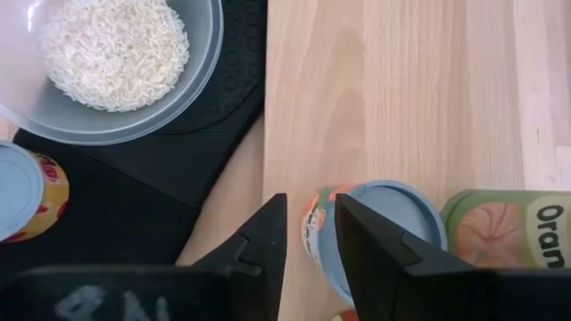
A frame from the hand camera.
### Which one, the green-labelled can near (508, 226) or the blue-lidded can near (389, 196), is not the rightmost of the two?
the blue-lidded can

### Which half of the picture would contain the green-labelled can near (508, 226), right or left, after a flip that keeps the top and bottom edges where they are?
left

